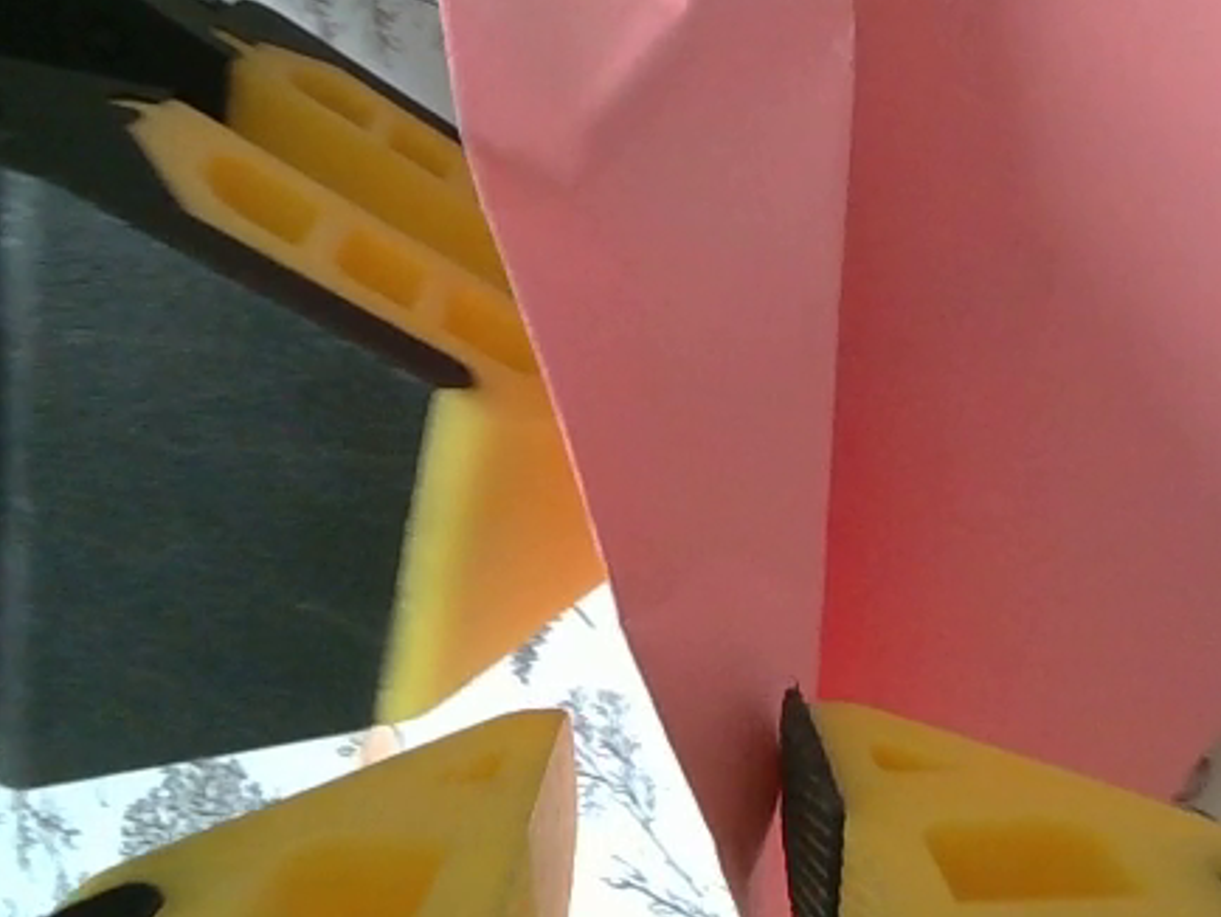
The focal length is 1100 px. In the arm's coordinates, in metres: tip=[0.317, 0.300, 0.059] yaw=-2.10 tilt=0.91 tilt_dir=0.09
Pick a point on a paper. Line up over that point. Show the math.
Paper: at (1115, 170)
Spot straight below the gripper: (686, 755)
Offset right in the picture ≈ 0.032 m
Offset up in the picture ≈ 0.058 m
Picture right, in the arm's axes = (cos(yaw), sin(yaw)) = (cos(-2.10), sin(-2.10)) = (-0.505, -0.863)
Picture up, in the arm's axes = (-sin(yaw), cos(yaw)) = (0.863, -0.505)
Move = offset right * picture right + offset up * picture up = 0.032 * (-0.505, -0.863) + 0.058 * (0.863, -0.505) = (0.034, -0.057) m
Goal = tip + move = (0.317, 0.300) + (0.034, -0.057) = (0.351, 0.243) m
Distance to move = sqrt(0.034^2 + (-0.057)^2) = 0.066 m
Lined up before moving (within 0.02 m)? 0.066 >= 0.02, so no
